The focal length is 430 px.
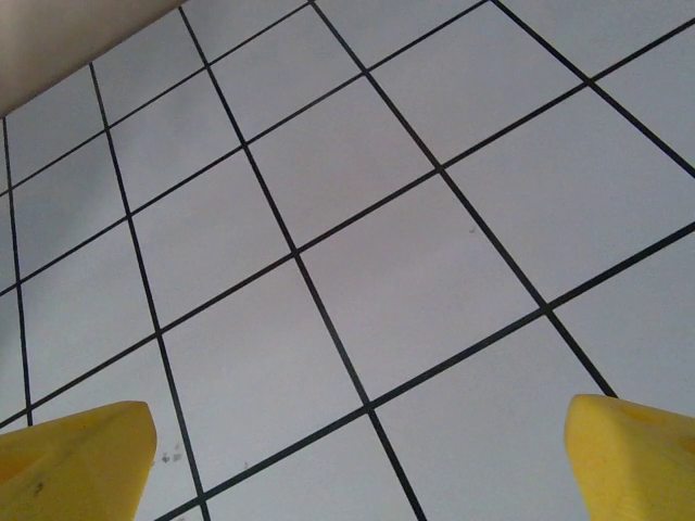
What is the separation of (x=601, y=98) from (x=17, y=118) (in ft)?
1.59

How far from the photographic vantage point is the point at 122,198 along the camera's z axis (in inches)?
12.63

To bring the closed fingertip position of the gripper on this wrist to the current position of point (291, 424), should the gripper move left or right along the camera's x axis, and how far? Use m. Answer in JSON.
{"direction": "left", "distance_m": 0.031}

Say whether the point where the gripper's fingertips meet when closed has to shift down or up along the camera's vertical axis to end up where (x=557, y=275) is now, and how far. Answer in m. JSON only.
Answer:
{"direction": "up", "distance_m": 0.029}

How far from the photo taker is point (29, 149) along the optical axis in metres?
0.38

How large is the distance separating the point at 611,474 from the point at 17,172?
0.46 metres

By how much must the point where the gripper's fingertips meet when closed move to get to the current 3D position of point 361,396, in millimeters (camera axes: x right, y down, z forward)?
(5, 32, 124)

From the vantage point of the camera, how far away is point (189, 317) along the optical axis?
265mm

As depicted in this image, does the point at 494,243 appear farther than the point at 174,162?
No

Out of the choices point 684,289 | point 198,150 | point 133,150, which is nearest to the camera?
point 684,289

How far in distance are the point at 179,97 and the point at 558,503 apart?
36.7cm

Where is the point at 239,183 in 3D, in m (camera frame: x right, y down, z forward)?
(-0.074, -0.056, 0.293)

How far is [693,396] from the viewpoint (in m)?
0.18

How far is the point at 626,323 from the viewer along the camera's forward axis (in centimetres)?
19.7

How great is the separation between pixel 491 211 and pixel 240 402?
173 millimetres

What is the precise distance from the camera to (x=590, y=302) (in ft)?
0.67

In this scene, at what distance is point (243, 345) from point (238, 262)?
0.178ft

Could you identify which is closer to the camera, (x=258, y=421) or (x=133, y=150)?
(x=258, y=421)

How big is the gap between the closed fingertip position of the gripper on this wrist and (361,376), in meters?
0.13

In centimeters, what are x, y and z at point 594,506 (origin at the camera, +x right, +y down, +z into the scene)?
(5.0, 4.9, 8.5)

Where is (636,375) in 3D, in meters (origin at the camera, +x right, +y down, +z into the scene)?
(0.128, 0.049, 0.188)

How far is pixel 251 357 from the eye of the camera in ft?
0.80

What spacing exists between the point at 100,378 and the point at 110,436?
0.22 metres

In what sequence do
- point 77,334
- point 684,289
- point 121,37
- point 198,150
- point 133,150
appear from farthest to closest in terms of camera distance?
point 121,37
point 133,150
point 198,150
point 77,334
point 684,289

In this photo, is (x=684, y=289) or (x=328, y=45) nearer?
(x=684, y=289)

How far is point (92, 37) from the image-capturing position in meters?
0.41

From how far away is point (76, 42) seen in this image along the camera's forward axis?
413 mm
